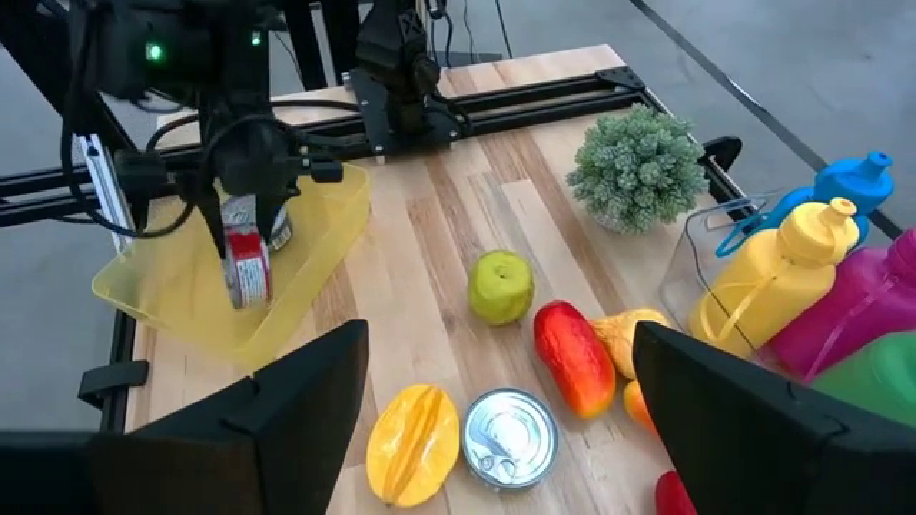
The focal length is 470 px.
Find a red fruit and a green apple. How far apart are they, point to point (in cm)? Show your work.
Red fruit: at (574, 356), depth ≈ 43.2 cm
Green apple: at (501, 285), depth ≈ 46.1 cm
Difference in the image plane ≈ 9.2 cm
Depth difference = 46.1 - 43.2 = 2.9 cm
Total distance = √(difference in the image plane² + depth difference²) = √(9.2² + 2.9²) = 9.6 cm
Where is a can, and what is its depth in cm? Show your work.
Pixel: (510, 435)
Edges: (463, 438), (557, 438)
Span in pixels = 557 - 463 = 94 px
Actual span ≈ 8.2 cm
Depth = focal length · actual span / span in pixels = 470 · 8.2 / 94 = 41.0 cm
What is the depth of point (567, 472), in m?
0.419
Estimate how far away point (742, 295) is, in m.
0.404
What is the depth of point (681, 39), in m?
2.503
